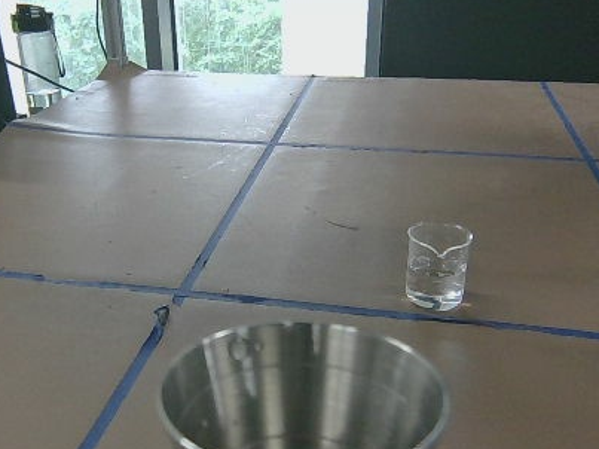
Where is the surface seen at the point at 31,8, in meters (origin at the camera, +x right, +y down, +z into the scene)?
(-0.493, -0.400, 1.252)

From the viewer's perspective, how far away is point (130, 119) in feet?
3.446

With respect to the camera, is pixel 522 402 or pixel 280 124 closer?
pixel 522 402

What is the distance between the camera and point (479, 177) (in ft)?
2.742

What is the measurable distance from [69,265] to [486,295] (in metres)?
0.372

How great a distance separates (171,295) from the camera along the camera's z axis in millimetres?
583

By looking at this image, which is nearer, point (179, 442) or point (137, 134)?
point (179, 442)

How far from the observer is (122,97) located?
1168 mm

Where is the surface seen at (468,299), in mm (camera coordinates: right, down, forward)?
(140, 62, 585)

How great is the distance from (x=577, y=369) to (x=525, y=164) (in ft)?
1.390

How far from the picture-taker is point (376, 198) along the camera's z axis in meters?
0.779

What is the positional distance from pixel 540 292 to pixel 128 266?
361 mm

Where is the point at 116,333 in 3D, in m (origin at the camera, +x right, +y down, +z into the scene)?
(-0.142, 0.085, 0.528)

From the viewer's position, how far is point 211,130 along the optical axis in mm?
1004

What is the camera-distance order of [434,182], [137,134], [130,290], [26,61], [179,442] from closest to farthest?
1. [179,442]
2. [130,290]
3. [434,182]
4. [137,134]
5. [26,61]

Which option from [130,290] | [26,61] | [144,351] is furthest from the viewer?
[26,61]

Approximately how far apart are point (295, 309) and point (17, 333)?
0.727 feet

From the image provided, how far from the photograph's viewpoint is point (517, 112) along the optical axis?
1.078m

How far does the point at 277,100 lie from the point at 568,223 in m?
0.564

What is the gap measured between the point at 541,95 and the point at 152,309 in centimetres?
84.0

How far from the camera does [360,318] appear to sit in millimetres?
555

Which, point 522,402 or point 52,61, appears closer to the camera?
point 522,402

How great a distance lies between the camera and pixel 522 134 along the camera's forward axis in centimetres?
98.0
